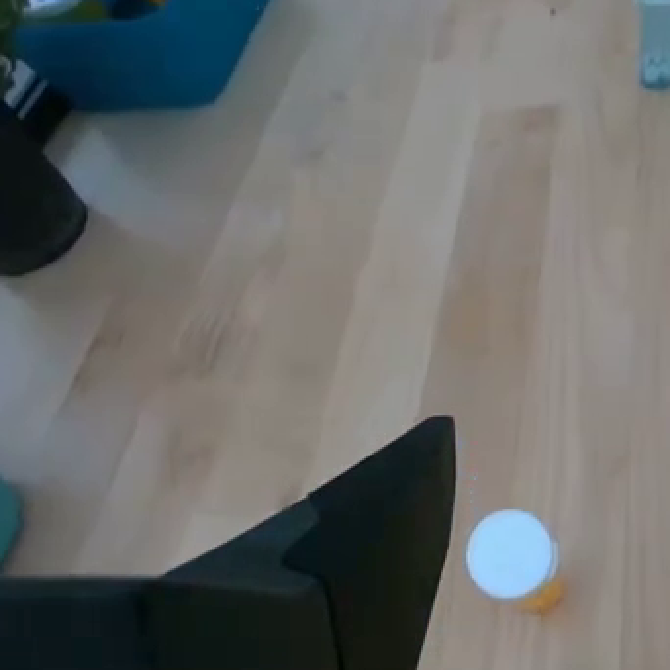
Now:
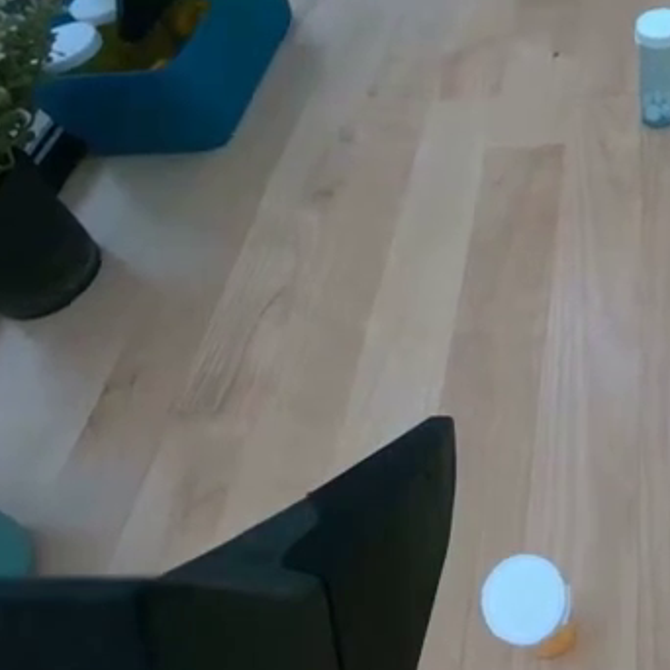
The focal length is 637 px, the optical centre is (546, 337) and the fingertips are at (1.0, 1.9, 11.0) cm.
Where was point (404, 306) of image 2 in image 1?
[394, 269]
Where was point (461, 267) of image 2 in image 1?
[452, 230]
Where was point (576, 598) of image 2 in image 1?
[564, 556]
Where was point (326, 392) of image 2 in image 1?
[314, 354]
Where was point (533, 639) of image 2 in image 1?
[519, 593]
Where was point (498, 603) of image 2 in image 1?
[483, 557]
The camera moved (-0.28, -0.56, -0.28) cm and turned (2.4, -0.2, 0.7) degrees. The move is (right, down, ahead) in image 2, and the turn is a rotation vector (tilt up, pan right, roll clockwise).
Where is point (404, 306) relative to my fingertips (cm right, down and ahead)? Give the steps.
In image 1: (394, 269)
Lens distortion: small, but the point shifts too little to triangulate reliably
Estimated depth ~ 33.5 cm
Right of the camera = (x - centre x) * depth / focal length = (404 - 546) * 33.5 / 637 = -7.5 cm
Down from the camera = (y - centre y) * depth / focal length = (306 - 337) * 33.5 / 637 = -1.6 cm
From the fingertips = (right, down, depth) - fingertips = (-7.5, -1.6, 33.5) - (1.0, 1.9, 11.0) = (-8.5, -3.5, 22.5) cm
Between the fingers? no
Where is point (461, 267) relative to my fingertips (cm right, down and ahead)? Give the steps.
In image 1: (452, 230)
Lens distortion: small
Corrected for the turn = (452, 230) rotated by (-2.4, 0.2, -0.7) degrees = (454, 258)
Parallax in y = 258 - 267 = -9 px, too small to triangulate
Estimated depth ~ 34.4 cm
Right of the camera = (x - centre x) * depth / focal length = (461 - 546) * 34.4 / 637 = -4.6 cm
Down from the camera = (y - centre y) * depth / focal length = (267 - 337) * 34.4 / 637 = -3.8 cm
From the fingertips = (right, down, depth) - fingertips = (-4.6, -3.8, 34.4) - (1.0, 1.9, 11.0) = (-5.6, -5.7, 23.4) cm
Between the fingers? no
